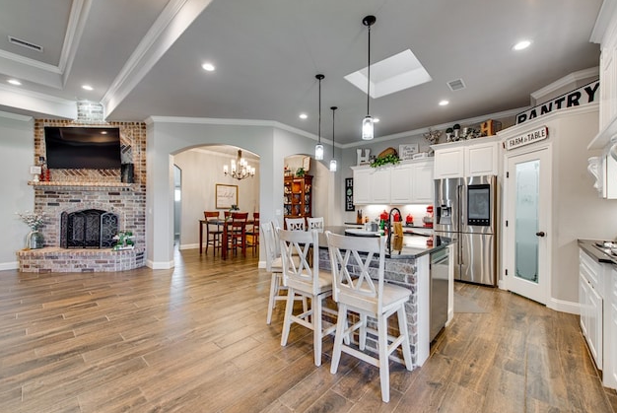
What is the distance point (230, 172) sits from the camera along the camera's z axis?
7838 mm

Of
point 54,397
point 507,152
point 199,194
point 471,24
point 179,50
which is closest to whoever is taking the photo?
point 54,397

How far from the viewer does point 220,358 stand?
2178mm

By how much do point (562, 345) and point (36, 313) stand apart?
5.42 metres

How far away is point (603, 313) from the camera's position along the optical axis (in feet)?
6.12

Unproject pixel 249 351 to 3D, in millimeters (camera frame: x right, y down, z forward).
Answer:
(-511, 1263, 2285)

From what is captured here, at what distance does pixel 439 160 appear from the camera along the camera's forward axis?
484cm

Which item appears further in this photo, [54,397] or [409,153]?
[409,153]

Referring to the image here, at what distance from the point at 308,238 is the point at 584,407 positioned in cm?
208

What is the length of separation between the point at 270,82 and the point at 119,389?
3581mm

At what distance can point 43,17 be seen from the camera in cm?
315

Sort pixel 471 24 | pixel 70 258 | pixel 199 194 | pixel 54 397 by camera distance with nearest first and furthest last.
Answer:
1. pixel 54 397
2. pixel 471 24
3. pixel 70 258
4. pixel 199 194

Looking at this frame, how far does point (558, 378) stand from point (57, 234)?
769cm

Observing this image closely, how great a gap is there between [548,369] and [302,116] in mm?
4716

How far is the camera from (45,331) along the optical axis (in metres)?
2.58

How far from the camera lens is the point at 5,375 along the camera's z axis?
1.94 m

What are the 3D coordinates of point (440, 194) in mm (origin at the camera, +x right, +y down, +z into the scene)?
(2402, -215, 4751)

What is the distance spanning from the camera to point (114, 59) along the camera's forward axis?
3636mm

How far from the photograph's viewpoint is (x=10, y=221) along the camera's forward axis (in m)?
5.01

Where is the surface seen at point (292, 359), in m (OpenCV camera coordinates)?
(-0.13, 1.26, 2.16)

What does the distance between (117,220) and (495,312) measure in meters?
6.73

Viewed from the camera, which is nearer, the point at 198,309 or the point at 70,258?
the point at 198,309

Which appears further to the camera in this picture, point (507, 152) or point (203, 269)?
point (203, 269)
